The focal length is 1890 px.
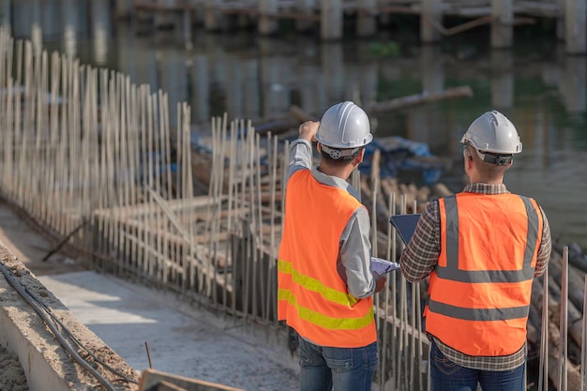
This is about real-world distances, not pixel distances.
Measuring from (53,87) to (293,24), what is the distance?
43357 millimetres

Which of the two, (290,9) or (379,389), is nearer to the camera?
(379,389)

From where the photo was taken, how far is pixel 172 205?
1607 centimetres

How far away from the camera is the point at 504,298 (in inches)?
288

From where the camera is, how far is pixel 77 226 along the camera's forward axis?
1783cm

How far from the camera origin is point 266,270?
13.0 m

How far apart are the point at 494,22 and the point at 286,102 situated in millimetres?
12183

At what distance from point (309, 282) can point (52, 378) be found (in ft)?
4.90

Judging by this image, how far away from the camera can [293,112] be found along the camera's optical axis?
28.4 m

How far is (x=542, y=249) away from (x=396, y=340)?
3514 mm

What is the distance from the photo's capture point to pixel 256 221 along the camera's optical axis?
13.5 meters

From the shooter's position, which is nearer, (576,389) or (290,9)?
(576,389)

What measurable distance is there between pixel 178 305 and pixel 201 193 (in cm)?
673

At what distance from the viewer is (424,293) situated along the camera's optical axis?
15.0m

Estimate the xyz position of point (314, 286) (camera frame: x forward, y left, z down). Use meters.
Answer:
(7.73, -0.09, 0.37)

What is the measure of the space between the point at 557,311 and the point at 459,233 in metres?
6.20

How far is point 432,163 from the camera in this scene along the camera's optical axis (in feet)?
87.9

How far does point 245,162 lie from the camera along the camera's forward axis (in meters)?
13.6

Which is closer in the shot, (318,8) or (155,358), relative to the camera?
(155,358)

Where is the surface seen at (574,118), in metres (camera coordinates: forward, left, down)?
(32.79, -4.87, -1.33)

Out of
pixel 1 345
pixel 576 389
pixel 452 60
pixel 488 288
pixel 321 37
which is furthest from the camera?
pixel 321 37

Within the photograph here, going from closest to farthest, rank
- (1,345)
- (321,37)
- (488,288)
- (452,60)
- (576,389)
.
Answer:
(488,288) < (1,345) < (576,389) < (452,60) < (321,37)

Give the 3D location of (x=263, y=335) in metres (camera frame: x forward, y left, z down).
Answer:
(13.21, 0.21, 0.98)
